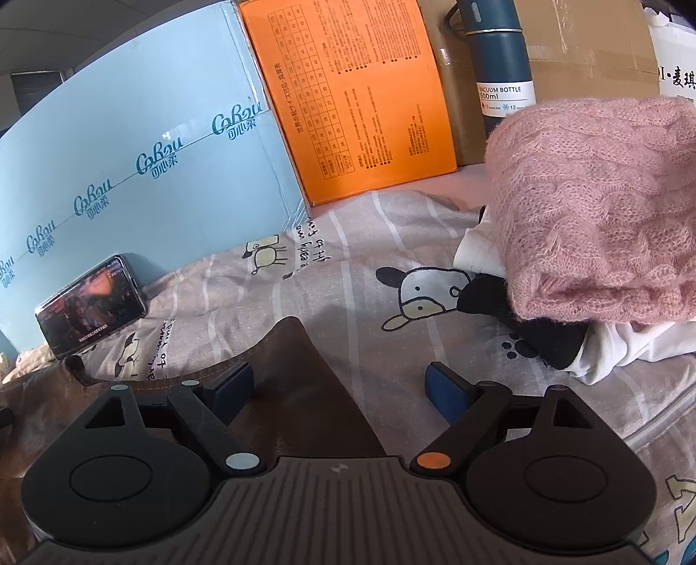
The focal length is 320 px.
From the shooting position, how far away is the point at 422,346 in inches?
6.58

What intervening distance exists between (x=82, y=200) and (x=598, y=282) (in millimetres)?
401

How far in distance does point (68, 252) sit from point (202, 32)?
0.266 metres

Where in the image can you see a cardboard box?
(587, 44)

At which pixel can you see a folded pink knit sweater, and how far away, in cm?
(600, 209), 10.7 cm

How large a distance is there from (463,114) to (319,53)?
0.185m

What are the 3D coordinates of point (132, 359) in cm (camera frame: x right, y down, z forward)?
(-15.7, 5.4, 21.0)

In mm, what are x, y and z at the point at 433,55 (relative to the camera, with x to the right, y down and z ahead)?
(109, -264, 286)

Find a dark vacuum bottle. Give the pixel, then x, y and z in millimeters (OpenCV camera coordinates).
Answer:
(500,61), at (161, -223, 230)

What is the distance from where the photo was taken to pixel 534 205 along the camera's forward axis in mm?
113

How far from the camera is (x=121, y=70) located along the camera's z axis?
204 millimetres

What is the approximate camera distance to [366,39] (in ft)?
0.915

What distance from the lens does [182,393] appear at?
8.5 centimetres

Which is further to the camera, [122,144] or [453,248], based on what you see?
[122,144]

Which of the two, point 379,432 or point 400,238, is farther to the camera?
point 400,238

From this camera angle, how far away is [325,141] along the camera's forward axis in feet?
1.158

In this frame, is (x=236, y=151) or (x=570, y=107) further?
(x=236, y=151)

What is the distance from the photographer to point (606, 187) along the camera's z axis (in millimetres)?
107

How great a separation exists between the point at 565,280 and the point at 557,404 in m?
0.061

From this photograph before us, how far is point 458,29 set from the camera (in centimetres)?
26.0

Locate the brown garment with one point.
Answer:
(296, 383)

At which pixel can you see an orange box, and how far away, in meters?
(357, 91), 0.317 meters
